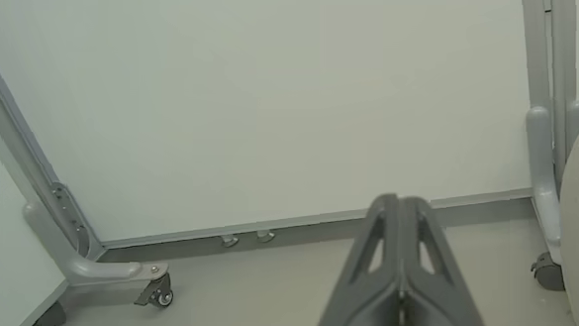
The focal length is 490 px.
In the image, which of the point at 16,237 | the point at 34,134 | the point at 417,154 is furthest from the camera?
the point at 34,134

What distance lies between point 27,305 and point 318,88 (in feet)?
2.13

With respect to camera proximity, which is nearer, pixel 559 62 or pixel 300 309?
pixel 559 62

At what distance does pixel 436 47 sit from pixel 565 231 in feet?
1.20

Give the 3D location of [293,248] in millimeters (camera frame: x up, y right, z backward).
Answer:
(-180, 10, -1038)

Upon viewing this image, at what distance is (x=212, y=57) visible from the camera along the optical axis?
2.881ft

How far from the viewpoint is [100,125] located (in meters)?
1.01

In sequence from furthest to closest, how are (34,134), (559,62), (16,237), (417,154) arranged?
(34,134)
(16,237)
(417,154)
(559,62)

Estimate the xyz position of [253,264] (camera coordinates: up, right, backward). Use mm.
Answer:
(-210, -70, -1032)

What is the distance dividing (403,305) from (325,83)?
780 mm

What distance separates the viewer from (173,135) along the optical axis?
974 millimetres

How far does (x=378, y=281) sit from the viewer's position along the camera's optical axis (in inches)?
3.26

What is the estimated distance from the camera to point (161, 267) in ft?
3.24

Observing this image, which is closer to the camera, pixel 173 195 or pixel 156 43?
pixel 156 43

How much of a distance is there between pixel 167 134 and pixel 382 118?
41.0 cm

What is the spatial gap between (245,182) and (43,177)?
41.2cm

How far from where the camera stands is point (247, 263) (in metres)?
1.04

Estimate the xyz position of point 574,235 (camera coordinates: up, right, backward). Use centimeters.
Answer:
(-7.9, 30.6, -47.9)

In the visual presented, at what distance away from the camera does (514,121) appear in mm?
778

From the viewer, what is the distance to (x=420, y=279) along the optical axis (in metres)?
0.08

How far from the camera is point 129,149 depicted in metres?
1.01

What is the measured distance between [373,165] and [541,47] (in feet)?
1.16

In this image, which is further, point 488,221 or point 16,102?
point 16,102
